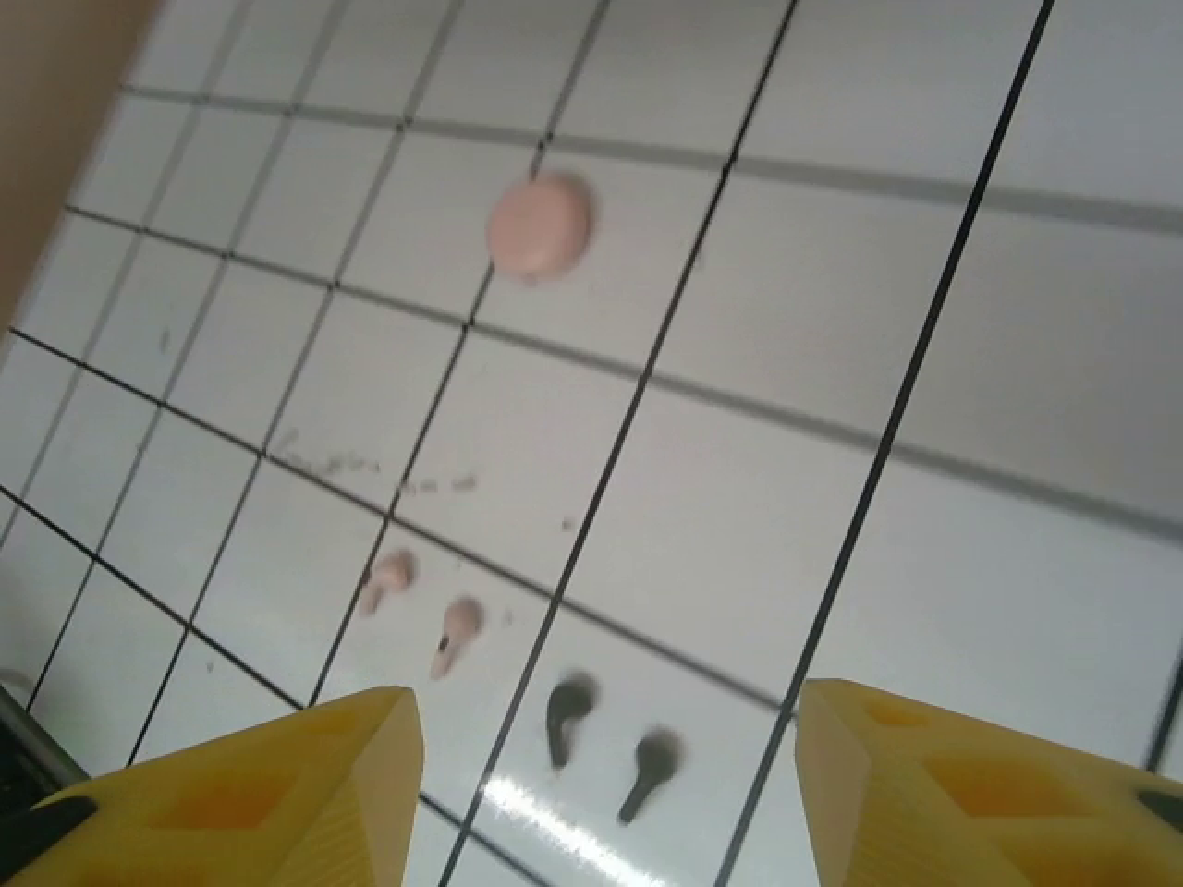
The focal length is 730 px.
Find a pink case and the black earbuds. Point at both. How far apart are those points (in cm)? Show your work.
Pink case: at (540, 226), depth ≈ 33.2 cm
Black earbuds: at (651, 760), depth ≈ 27.1 cm
Difference in the image plane ≈ 22.2 cm
Depth difference = 33.2 - 27.1 = 6.1 cm
Total distance = √(difference in the image plane² + depth difference²) = √(22.2² + 6.1²) = 23.0 cm
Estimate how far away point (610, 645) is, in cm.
28.8
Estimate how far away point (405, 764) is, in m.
0.087
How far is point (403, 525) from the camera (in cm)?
34.5
